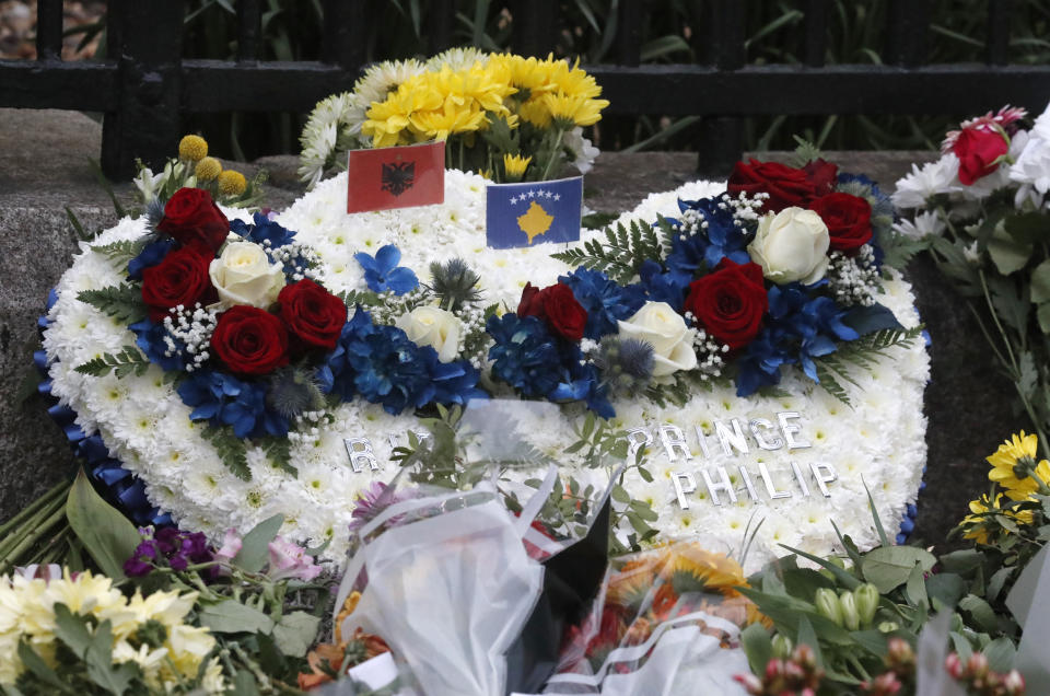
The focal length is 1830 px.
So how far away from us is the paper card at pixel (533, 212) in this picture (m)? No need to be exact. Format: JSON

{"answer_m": 1.46}

